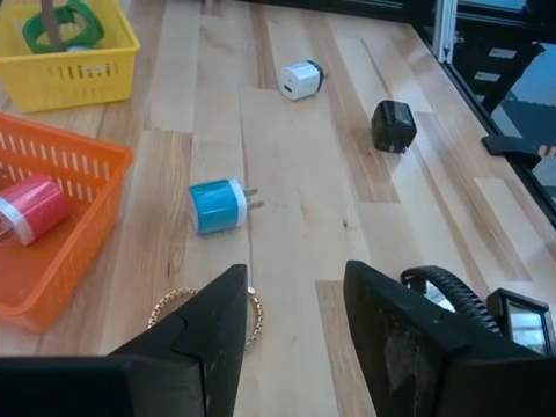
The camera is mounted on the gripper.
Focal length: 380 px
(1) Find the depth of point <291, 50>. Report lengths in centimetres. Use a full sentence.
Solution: The distance from the camera to point <291, 50> is 46.3 cm.
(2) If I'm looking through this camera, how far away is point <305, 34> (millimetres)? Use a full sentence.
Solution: Point <305, 34> sits 497 mm from the camera.
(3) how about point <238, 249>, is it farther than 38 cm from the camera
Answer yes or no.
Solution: No.
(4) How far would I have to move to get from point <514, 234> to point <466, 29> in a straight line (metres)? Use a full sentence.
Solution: The distance from point <514, 234> to point <466, 29> is 0.414 m.
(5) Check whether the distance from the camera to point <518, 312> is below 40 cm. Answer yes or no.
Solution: Yes.
